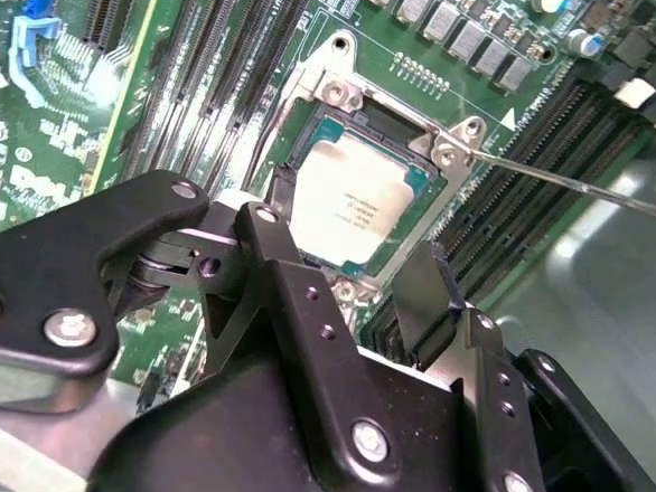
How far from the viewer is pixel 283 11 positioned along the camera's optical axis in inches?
5.40

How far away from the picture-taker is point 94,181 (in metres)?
0.130

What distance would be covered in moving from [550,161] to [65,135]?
0.580ft

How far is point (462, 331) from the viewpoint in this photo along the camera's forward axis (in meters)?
0.113

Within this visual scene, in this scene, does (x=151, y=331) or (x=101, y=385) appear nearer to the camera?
(x=101, y=385)

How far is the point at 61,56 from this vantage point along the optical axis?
141 mm

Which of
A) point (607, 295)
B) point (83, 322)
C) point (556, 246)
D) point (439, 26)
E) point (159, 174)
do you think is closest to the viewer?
point (83, 322)

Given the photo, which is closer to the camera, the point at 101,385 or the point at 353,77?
the point at 101,385

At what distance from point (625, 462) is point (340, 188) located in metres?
0.112

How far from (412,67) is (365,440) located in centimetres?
12.5

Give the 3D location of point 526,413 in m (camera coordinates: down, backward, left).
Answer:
(0.033, -0.088, -0.040)

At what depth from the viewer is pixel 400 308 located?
0.145 m

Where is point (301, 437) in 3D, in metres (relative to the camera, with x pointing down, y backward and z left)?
(0.028, -0.065, 0.004)

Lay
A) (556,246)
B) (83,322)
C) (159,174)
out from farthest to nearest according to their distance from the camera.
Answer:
1. (556,246)
2. (159,174)
3. (83,322)

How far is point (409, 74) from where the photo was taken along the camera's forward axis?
0.150 m

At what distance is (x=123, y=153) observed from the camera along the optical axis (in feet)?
0.483

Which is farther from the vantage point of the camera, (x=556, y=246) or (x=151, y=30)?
(x=556, y=246)

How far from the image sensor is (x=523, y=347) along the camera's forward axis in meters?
0.184

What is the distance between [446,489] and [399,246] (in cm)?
12.2

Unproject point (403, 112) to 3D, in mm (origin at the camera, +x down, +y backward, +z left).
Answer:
(-44, -147, -25)

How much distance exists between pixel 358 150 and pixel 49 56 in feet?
0.347

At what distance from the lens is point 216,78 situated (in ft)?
0.478

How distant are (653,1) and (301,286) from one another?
0.150m
